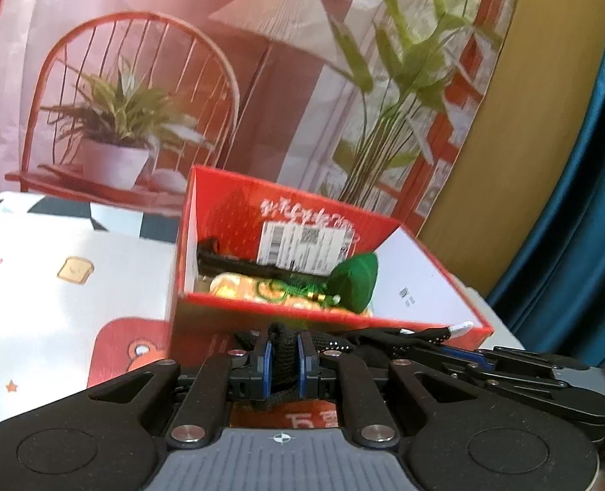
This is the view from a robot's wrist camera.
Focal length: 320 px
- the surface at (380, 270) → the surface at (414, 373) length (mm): 381
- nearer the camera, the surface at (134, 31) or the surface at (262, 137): surface at (134, 31)
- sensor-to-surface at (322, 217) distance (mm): 432
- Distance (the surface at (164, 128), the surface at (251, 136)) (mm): 167
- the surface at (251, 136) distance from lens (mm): 593
